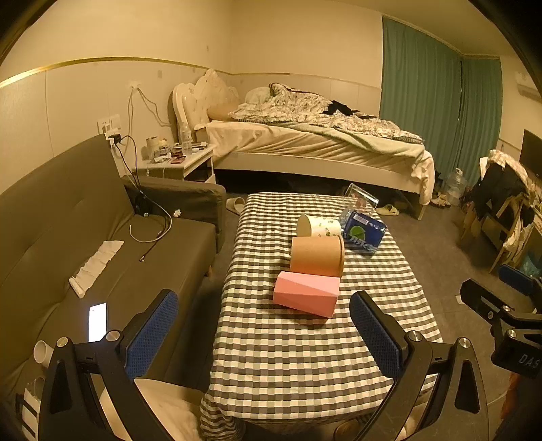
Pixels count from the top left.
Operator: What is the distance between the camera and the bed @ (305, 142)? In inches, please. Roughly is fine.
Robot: Roughly 54 in from the viewpoint.
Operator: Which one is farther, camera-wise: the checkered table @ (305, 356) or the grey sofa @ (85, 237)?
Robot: The grey sofa is the more distant one.
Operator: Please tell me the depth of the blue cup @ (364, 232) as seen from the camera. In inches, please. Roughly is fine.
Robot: That's 16 in.
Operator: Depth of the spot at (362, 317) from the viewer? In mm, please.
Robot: It's 90 mm away.
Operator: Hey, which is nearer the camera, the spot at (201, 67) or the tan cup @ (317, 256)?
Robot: The tan cup @ (317, 256) is the nearer one.
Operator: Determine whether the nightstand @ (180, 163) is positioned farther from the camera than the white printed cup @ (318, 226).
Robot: yes
